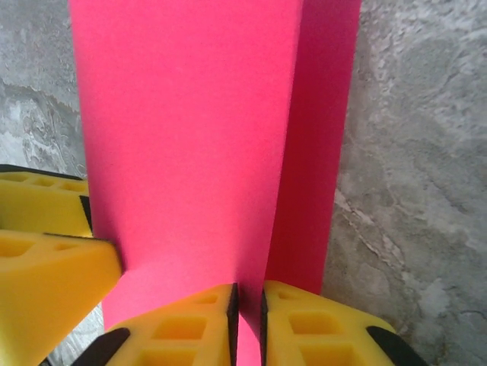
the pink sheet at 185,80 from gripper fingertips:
3 inches
